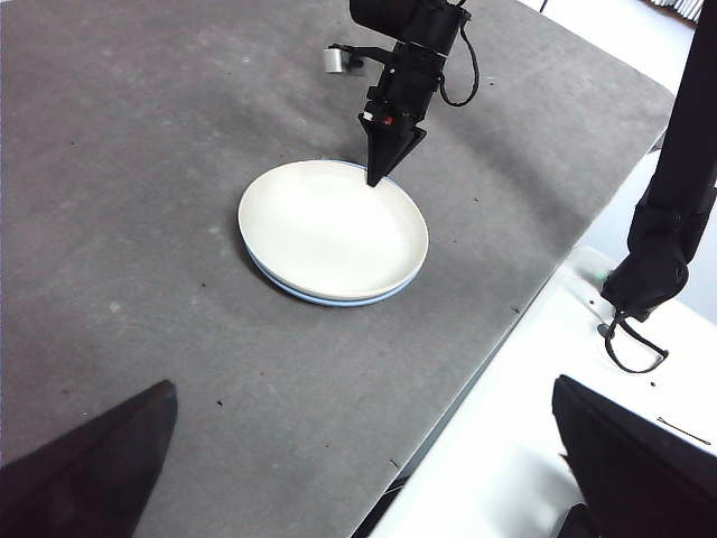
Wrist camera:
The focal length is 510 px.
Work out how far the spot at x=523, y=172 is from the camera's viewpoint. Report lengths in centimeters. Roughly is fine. 70 centimeters
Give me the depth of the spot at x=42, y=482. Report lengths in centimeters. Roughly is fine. 8 centimeters
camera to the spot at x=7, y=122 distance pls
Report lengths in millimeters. 569 millimeters
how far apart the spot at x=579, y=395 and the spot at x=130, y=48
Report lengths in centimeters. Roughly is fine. 75 centimeters
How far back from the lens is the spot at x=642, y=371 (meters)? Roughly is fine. 0.54 meters
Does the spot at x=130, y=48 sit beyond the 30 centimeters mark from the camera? yes
